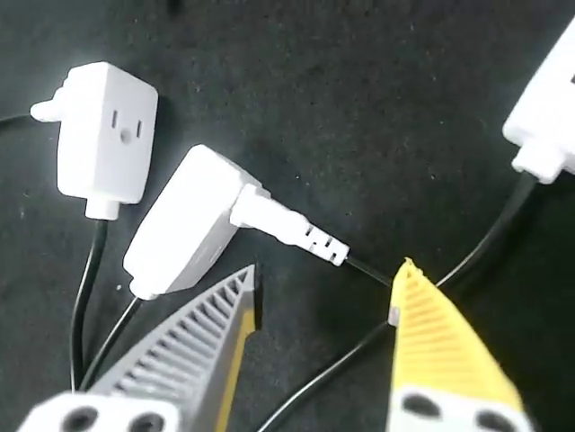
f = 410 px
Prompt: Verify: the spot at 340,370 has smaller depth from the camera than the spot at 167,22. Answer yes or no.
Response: yes

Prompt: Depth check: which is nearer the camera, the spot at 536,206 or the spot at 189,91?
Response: Between the spot at 189,91 and the spot at 536,206, the nearer to the camera turns out to be the spot at 536,206.

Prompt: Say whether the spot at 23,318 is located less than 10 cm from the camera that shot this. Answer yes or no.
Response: no

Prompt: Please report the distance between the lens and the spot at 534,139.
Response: The spot at 534,139 is at a depth of 11.1 cm.

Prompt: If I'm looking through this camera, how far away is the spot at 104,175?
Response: The spot at 104,175 is at a depth of 14.5 cm.

